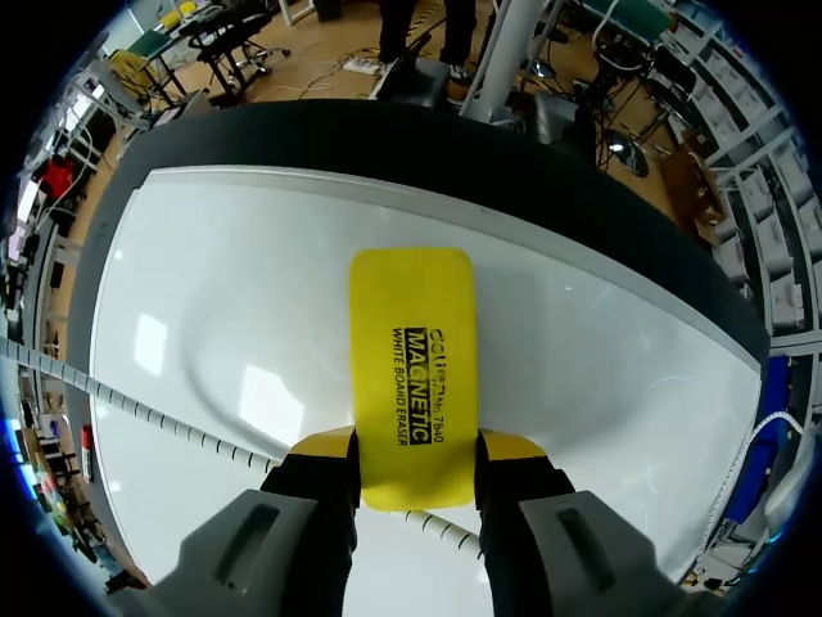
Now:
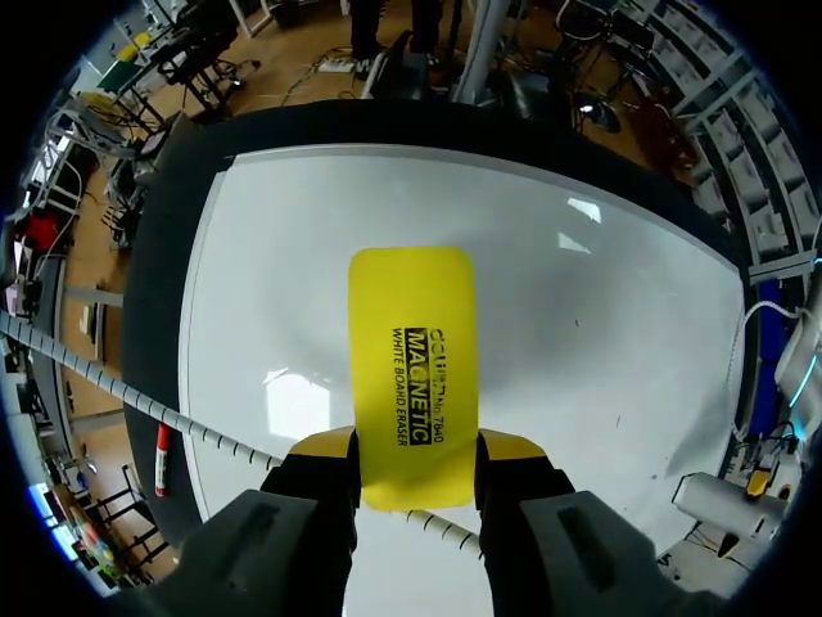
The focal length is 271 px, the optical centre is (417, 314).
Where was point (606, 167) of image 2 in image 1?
[625, 220]
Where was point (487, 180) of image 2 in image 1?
[386, 231]
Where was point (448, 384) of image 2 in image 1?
moved
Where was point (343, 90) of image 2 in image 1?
[362, 92]
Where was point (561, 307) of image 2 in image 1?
hidden
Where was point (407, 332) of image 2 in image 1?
moved
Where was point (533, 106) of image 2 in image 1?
[555, 133]
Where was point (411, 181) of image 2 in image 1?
[271, 229]
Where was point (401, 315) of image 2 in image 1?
moved
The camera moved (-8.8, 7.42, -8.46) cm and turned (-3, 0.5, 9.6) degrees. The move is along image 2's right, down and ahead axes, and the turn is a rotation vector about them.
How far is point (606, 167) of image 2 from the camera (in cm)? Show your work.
Match in image 1: (625, 220)
Lens distortion: too large to triangulate
Depth ≈ 23.1 cm
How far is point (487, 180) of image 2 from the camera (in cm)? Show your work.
Match in image 1: (386, 231)
Lens distortion: too large to triangulate
Depth ≈ 21.8 cm
